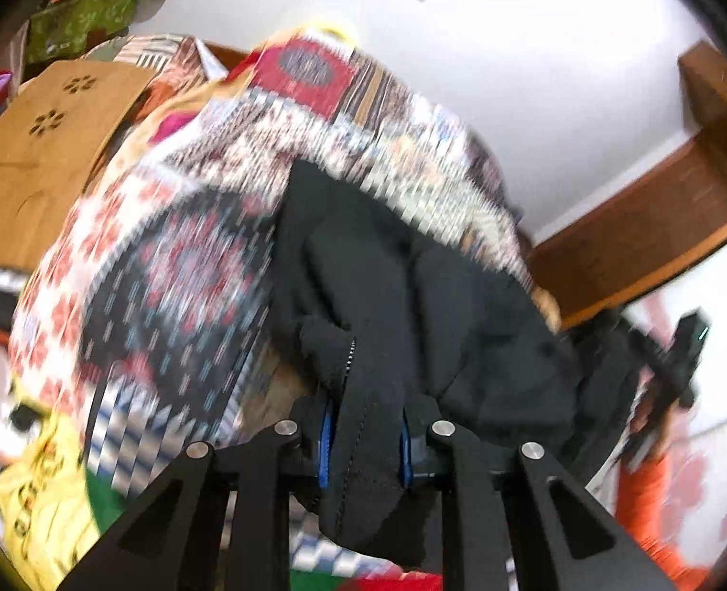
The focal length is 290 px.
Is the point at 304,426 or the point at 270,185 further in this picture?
the point at 270,185

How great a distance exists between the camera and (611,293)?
4.960ft

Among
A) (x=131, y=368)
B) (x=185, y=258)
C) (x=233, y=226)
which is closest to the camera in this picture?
(x=131, y=368)

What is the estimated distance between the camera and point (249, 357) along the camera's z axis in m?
0.22

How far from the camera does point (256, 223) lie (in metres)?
0.27

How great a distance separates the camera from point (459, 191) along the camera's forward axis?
63.0 cm

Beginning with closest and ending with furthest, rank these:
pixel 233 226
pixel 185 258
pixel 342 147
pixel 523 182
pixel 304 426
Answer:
pixel 304 426 < pixel 185 258 < pixel 233 226 < pixel 342 147 < pixel 523 182

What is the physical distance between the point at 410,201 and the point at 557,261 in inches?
81.95

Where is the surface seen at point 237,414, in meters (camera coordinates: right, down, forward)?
(-0.096, 0.090, 0.196)

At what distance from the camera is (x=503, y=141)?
1.41 metres

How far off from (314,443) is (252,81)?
50.7 centimetres

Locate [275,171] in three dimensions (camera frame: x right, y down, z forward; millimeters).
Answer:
(-117, -164, 353)

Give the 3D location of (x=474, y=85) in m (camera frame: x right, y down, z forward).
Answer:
(0.551, -1.054, 1.118)

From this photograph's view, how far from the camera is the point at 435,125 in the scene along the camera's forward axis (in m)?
0.60

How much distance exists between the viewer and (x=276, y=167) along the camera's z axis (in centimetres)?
35.8

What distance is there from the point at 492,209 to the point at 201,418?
0.78 metres

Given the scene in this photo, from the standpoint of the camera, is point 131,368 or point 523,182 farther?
point 523,182

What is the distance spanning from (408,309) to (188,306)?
0.20 metres

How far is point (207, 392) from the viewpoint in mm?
187

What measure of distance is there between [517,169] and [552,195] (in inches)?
16.97

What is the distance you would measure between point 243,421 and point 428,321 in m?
0.19

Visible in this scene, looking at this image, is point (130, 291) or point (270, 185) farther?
point (270, 185)

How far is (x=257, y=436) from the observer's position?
0.07 m
